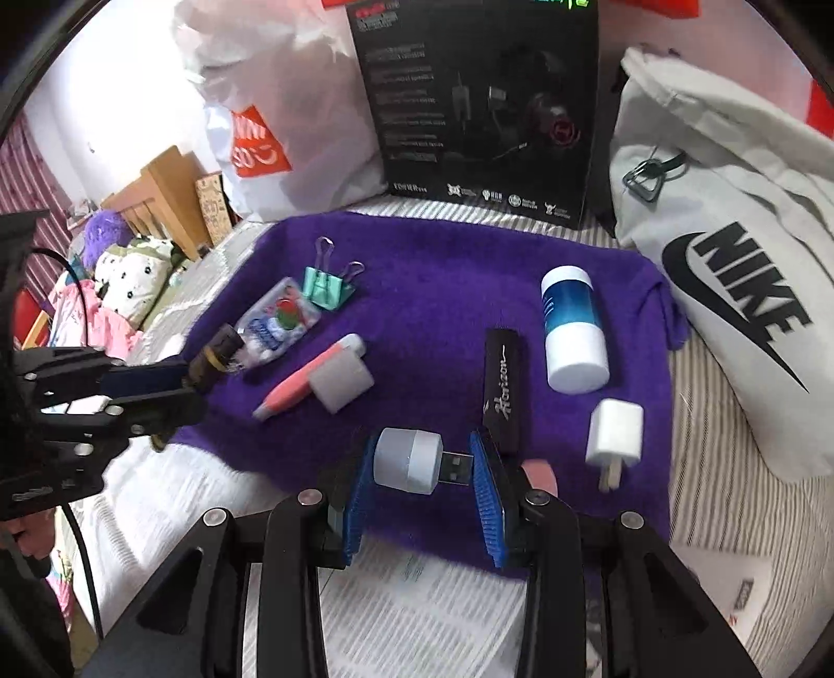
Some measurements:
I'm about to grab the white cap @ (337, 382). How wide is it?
1.3 inches
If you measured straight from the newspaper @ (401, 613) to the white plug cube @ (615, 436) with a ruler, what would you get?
5.5 inches
